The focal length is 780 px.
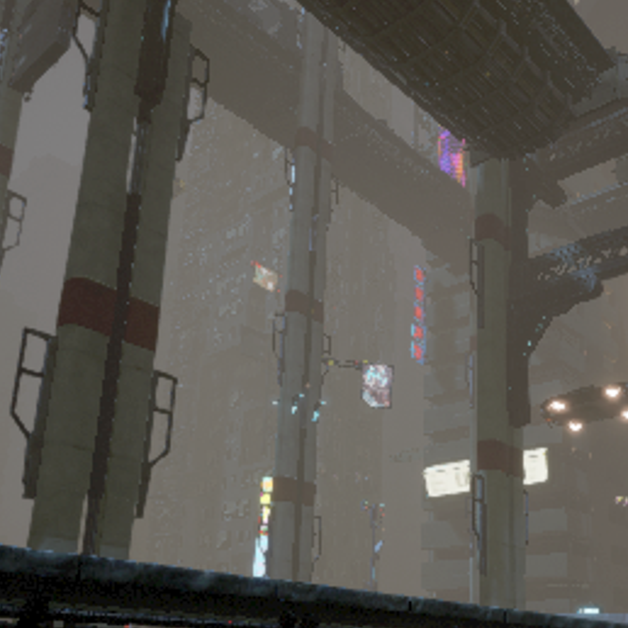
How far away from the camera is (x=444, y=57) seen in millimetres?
23155

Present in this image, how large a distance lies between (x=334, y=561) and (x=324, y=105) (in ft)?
151

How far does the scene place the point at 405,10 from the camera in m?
21.7

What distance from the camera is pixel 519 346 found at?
28.4 metres

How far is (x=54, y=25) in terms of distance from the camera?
27.5 metres

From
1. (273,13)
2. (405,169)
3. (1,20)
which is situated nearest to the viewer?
(1,20)

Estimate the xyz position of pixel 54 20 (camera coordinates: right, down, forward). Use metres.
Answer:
(-8.30, -9.15, 27.64)

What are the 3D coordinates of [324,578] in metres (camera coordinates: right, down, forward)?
(1.03, 24.81, 69.47)

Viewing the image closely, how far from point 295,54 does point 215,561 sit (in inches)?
2036

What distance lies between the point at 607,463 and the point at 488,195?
1302 inches

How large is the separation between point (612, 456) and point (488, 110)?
39.4 metres

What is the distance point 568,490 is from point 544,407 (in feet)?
62.3

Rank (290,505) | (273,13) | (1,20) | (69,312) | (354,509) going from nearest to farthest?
(69,312), (1,20), (290,505), (273,13), (354,509)

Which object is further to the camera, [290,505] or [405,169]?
[405,169]

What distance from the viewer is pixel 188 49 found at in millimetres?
21347

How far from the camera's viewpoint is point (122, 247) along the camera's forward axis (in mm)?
18146

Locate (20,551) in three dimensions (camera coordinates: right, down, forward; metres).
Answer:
(-1.31, 1.08, 3.44)

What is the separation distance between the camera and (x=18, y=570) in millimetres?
3404

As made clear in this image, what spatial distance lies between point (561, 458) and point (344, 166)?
80.0 ft

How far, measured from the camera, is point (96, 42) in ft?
64.5

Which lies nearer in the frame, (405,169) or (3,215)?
(3,215)

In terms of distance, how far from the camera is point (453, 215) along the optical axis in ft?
179
